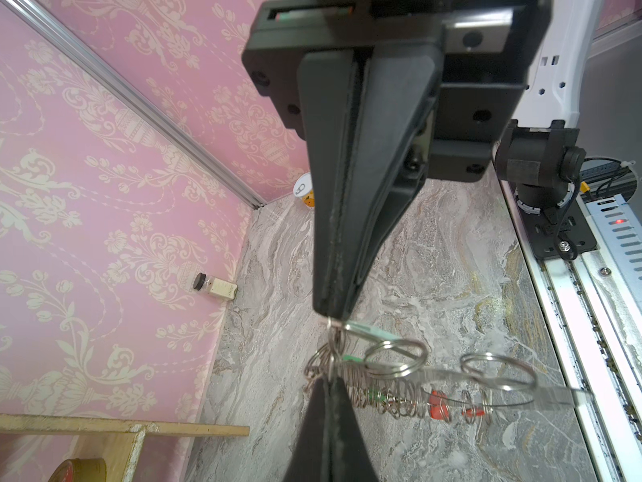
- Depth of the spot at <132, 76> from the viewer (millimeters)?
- It's about 671 mm away.
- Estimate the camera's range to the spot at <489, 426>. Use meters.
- It's 0.340 m away.
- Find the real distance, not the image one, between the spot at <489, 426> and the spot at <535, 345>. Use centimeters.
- Estimated: 11.5 cm.
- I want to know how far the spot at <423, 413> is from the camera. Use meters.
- Depth: 0.375 m.
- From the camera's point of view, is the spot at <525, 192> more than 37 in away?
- No.
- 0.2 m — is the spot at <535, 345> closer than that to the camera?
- No.
